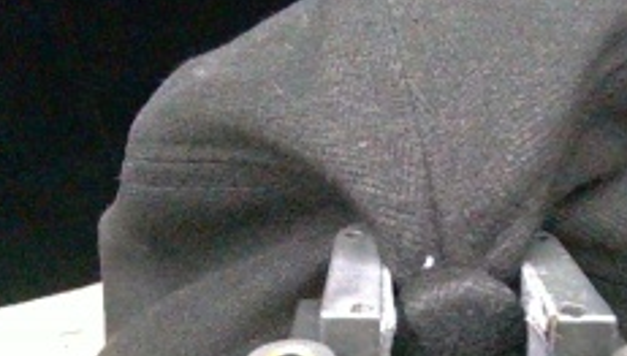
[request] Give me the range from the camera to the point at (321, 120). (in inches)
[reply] 3.7 inches
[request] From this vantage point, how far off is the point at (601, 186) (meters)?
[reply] 0.093 meters
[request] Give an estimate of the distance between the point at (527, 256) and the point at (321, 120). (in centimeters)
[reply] 3.8 centimeters
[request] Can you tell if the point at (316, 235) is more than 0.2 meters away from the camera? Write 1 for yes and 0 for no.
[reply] 0
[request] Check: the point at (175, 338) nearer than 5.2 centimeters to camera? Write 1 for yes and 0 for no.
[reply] 0
